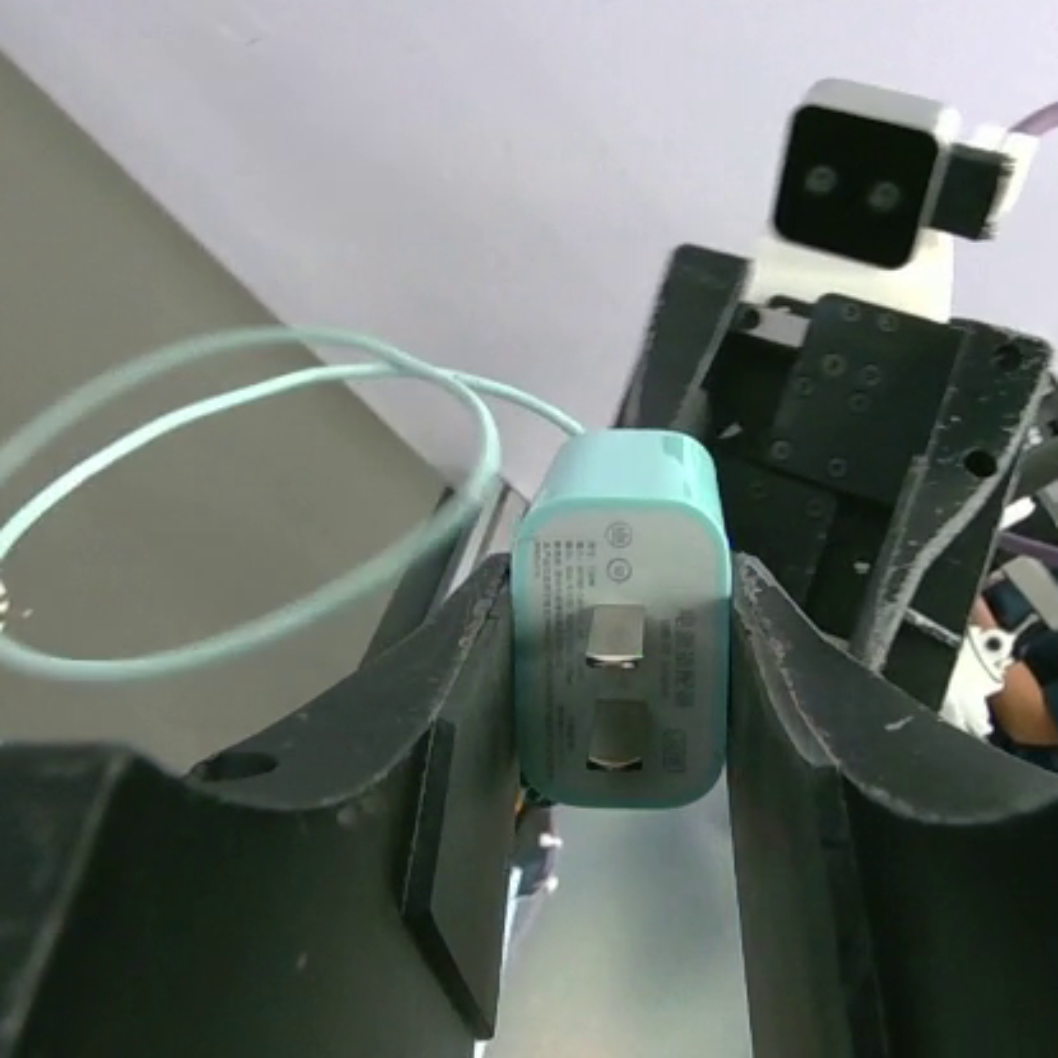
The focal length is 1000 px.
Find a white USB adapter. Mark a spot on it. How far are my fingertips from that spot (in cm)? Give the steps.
Where the fingertips would meet: pixel (621, 576), depth ≈ 14.9 cm
White USB adapter: pixel (620, 559), depth ≈ 12.2 cm
Forward = object depth - fingertip depth = 12.2 - 14.9 = -2.7 cm
Right of the fingertips ≈ 0.0 cm
Down from the fingertips ≈ -0.6 cm
Straight-line distance = sqrt(forward^2 + right^2 + down^2) = sqrt((-2.7)^2 + 0.0^2 + (-0.6)^2) = 2.8 cm
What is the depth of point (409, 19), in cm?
70.6
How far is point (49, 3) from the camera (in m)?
0.727
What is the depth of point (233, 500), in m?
0.644
